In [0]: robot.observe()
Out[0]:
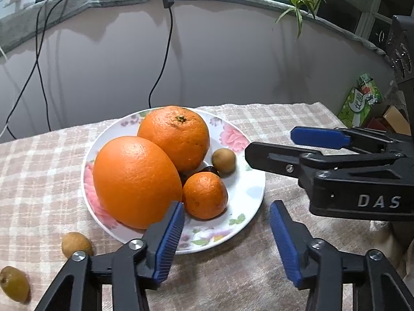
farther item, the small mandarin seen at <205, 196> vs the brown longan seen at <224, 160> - The brown longan.
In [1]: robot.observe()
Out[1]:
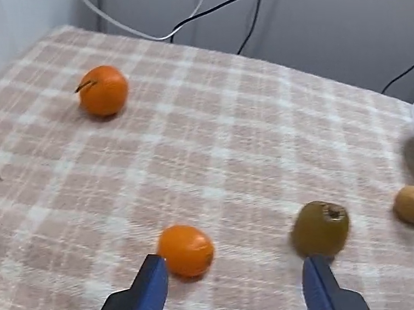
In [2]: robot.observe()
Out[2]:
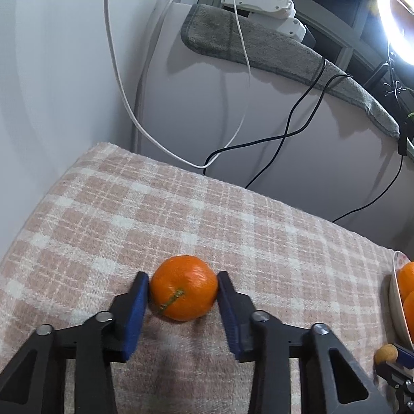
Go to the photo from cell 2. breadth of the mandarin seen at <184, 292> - 4 cm.
